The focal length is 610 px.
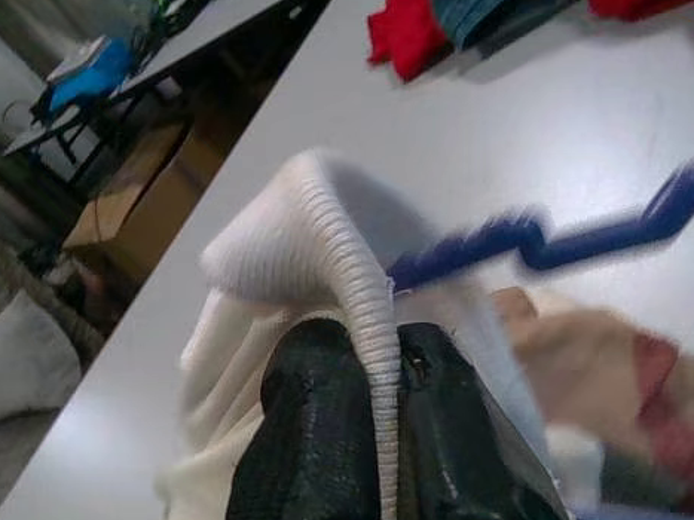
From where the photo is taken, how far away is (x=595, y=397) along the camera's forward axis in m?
0.196

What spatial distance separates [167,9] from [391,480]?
1.549m

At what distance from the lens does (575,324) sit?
0.217 meters

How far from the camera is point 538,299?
0.302 metres

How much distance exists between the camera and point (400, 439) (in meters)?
0.068

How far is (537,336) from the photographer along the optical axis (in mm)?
219

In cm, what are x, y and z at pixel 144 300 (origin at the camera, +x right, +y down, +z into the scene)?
(-20.8, 4.3, 60.6)

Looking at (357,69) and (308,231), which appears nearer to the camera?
(308,231)

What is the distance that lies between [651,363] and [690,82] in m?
0.229

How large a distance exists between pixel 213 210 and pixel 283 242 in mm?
577

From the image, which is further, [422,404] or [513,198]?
[513,198]

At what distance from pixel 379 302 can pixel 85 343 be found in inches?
47.71

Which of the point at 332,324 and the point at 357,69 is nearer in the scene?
the point at 332,324

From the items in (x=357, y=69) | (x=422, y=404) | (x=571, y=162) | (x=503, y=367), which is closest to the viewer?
(x=422, y=404)

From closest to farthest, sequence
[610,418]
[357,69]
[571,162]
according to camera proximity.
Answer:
1. [610,418]
2. [571,162]
3. [357,69]

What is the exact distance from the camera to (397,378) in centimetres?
7.4

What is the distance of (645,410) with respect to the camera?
0.188 meters

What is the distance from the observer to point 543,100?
16.76 inches

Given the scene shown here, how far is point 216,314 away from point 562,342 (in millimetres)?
138

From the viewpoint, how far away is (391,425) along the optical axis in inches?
2.78

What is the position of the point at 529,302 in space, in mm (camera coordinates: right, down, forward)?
(76, 18, 256)

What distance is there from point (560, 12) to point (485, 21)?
57 millimetres

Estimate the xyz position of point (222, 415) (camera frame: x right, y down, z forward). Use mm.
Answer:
(-29, 37, 138)
